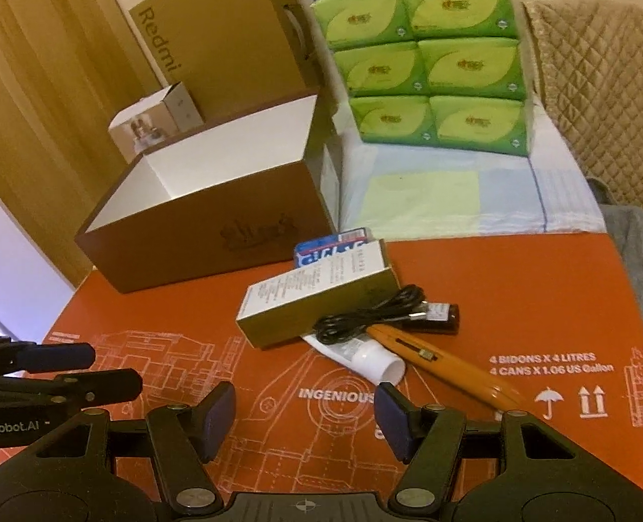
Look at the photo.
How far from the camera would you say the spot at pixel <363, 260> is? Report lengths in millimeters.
319 millimeters

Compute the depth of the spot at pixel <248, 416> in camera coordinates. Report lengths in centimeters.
29.7 centimeters

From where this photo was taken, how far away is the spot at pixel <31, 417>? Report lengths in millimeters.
105 millimeters

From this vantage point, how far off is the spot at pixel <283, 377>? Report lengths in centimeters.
31.7 centimeters

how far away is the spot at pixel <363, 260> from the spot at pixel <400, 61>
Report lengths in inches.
11.9 inches

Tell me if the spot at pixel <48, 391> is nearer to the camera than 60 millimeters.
no

